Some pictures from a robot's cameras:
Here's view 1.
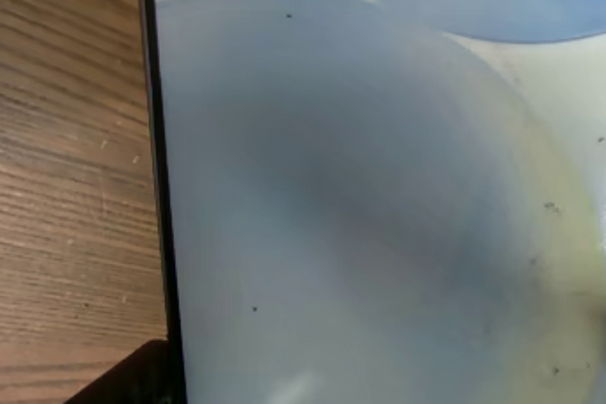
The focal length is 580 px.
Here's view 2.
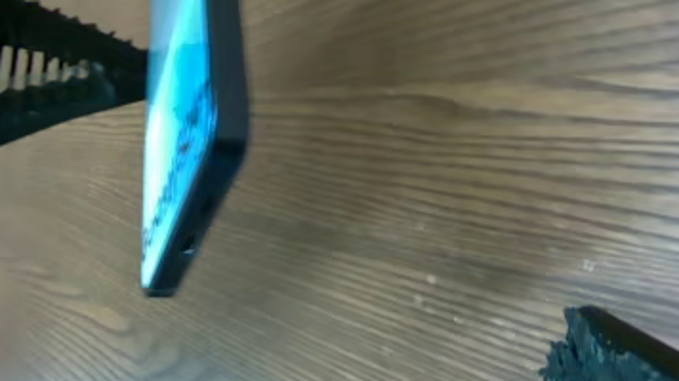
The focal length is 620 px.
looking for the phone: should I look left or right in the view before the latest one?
Right

